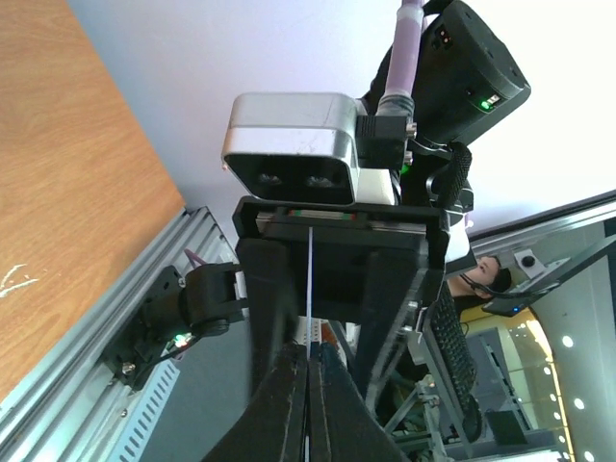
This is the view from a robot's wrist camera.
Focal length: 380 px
Q1. In terms of depth, which comes first from the camera: the spot at pixel x=24, y=37 or the spot at pixel x=39, y=329?
A1. The spot at pixel x=39, y=329

Q2. how far is the spot at pixel x=114, y=164 from the spot at pixel x=24, y=37 in real life
No need to be exact.
A2. 0.19 m

Q3. How far away does the spot at pixel x=295, y=42 sit from the point where this was shot? No need to be exact.
A3. 0.64 m

Q4. Can you tell how far the spot at pixel x=243, y=266 is from the camera? No need to be exact.
A4. 0.16 m

Q5. I want to know how far the spot at pixel x=460, y=407 is from the camera. No need to be exact.
A5. 0.78 m

Q6. Report the point-to-point distance between the spot at pixel x=295, y=42 and the spot at pixel x=39, y=329. No need to be exact.
A6. 0.55 m

Q7. how about the spot at pixel x=143, y=195, is it farther than 2 m from the camera
True or false?
A7. False

Q8. Give the depth of the spot at pixel x=114, y=164 relative to the camera. No need to be exact.
A8. 0.57 m

